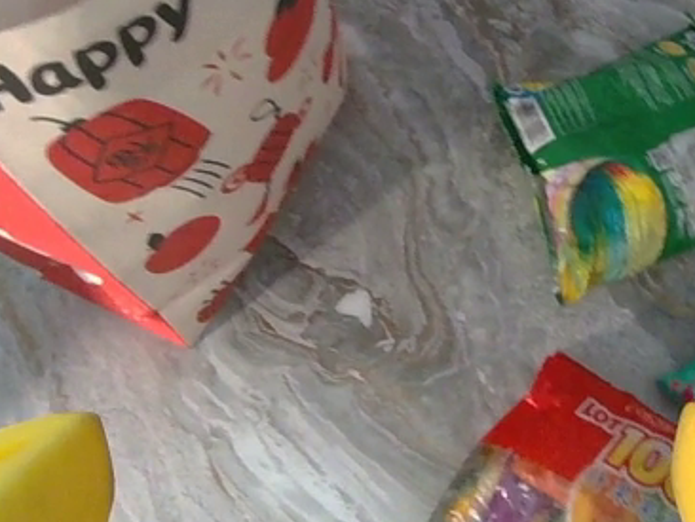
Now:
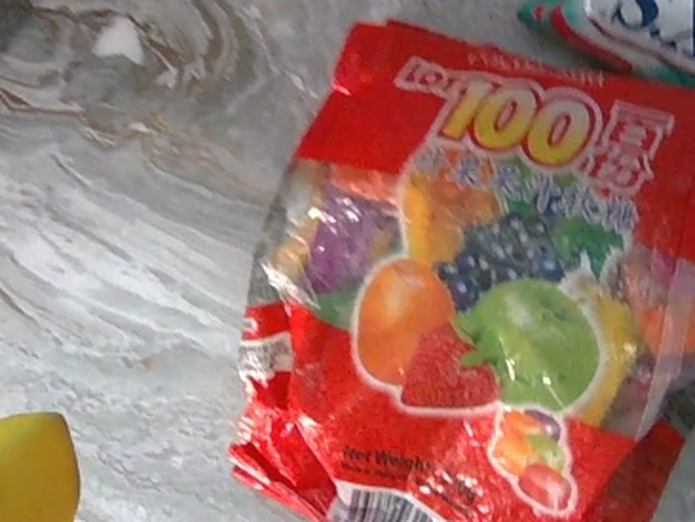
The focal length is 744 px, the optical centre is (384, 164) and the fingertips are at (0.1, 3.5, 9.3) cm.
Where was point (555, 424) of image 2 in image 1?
out of view
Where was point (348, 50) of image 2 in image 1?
[542, 376]
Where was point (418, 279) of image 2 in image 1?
out of view
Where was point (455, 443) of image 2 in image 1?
out of view
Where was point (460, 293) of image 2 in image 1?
out of view
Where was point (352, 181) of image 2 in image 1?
[531, 473]
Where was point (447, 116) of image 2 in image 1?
[611, 449]
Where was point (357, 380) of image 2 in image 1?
out of view
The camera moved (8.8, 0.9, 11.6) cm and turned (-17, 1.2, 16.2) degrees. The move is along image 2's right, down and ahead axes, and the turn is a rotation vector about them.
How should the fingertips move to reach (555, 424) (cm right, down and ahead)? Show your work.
In image 1: out of view, so can't triangulate
Depth ≈ 19.5 cm
Right of the camera = (x - centre x) × depth / focal length = (555 - 384) × 19.5 / 744 = 4.5 cm
Down from the camera = (y - centre y) × depth / focal length = (424 - 164) × 19.5 / 744 = 6.8 cm
Offset = (right, down, depth) - fingertips = (4.5, 6.8, 19.5) - (0.1, 3.5, 9.3) = (4.4, 3.3, 10.2) cm
Would closing now pinch that exact spot? no
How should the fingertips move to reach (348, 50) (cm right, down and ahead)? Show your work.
In image 1: (542, 376)
Lens distortion: small
With the camera's turn undone = (542, 376) rotated by (17, -1.2, -16.2) degrees = (542, 104)
Parallax in x = 542 - 348 = 194 px
Pixels from centre = 542 - 384 = 158 px
Depth = (focal length × move right - pixels from centre × move ahead) / parallax = (744 × 8.8 - 158 × 11.6) / 194 = (6547.2 - 1832.8) / 194 = 4714.4 / 194 = 24.3 cm
Right of the camera = (x - centre x) × depth / focal length = (348 - 384) × 24.3 / 744 = -1.2 cm
Down from the camera = (y - centre y) × depth / focal length = (50 - 164) × 24.3 / 744 = -3.7 cm
Offset = (right, down, depth) - fingertips = (-1.2, -3.7, 24.3) - (0.1, 3.5, 9.3) = (-1.3, -7.2, 15.0) cm
Would closing now pinch that exact spot? no
